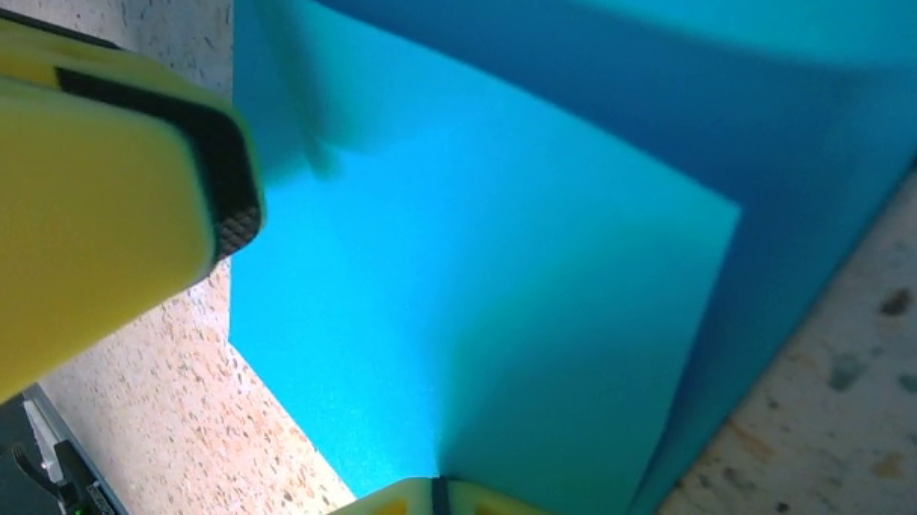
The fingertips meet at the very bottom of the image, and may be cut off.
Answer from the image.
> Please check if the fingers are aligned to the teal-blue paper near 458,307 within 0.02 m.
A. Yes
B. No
B
